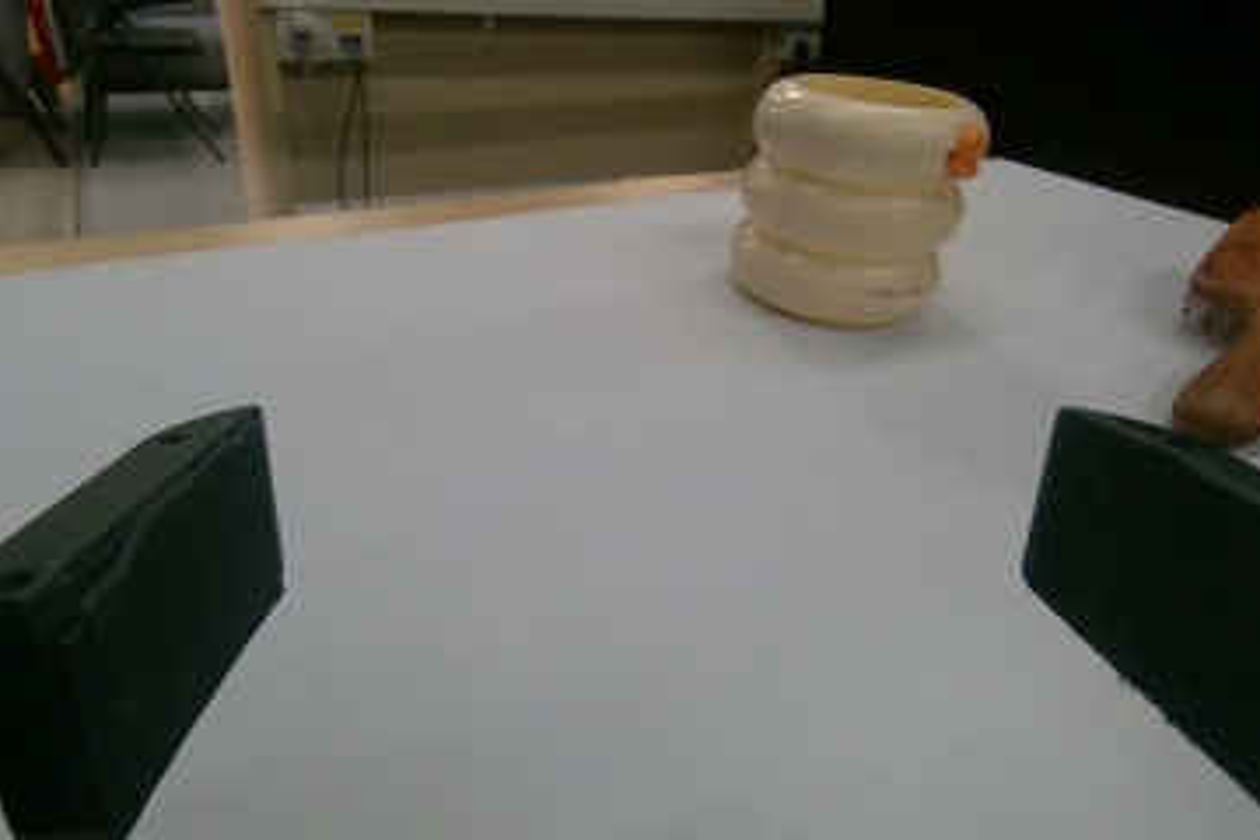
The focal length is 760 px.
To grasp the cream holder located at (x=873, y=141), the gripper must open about 97 mm.
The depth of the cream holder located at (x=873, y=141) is 316 mm.
